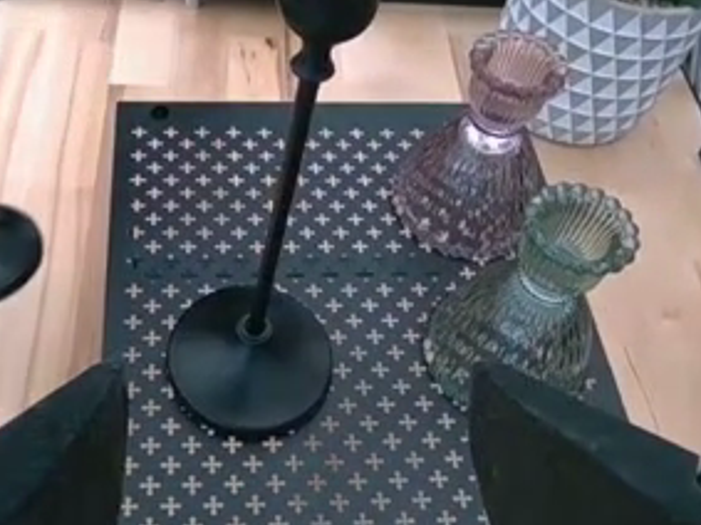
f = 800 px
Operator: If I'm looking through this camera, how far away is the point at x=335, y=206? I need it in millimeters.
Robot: 392 millimeters
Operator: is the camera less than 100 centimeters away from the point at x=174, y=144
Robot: Yes
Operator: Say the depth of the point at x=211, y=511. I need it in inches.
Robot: 11.6 inches
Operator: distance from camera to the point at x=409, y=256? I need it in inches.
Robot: 15.1 inches
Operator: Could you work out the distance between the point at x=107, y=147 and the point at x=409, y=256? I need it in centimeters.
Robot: 28.9 centimeters
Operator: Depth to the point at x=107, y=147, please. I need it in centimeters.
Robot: 57.0 centimeters
